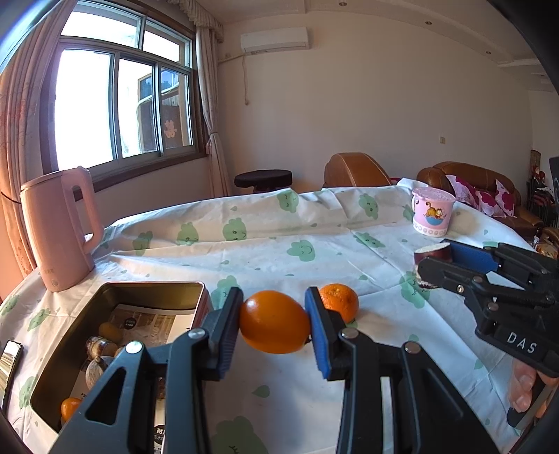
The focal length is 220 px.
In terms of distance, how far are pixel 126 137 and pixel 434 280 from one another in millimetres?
1771

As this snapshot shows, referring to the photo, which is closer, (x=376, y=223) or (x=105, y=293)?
(x=105, y=293)

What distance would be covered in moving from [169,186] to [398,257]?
1762 millimetres

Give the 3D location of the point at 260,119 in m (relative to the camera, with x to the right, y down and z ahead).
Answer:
(-0.156, -1.397, 2.222)

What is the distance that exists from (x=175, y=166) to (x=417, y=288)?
1912mm

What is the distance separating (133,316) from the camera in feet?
0.690

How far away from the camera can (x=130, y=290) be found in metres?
0.212

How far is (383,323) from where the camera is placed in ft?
0.625

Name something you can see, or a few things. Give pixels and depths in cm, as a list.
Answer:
- open metal tin (115, 292): 21.2 cm
- citrus fruit (274, 322): 9.4 cm

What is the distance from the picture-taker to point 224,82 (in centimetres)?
205.2

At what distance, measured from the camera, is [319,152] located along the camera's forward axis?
7.515ft

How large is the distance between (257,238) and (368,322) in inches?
9.66

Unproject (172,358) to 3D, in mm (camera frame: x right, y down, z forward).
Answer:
(-35, 42, 60)

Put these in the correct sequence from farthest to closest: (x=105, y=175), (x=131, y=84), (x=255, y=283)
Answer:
(x=131, y=84) > (x=105, y=175) > (x=255, y=283)

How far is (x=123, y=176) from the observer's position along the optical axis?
3.604ft

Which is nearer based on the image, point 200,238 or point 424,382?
point 424,382

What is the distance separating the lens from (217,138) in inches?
82.89

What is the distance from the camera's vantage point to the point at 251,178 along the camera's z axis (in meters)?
2.030
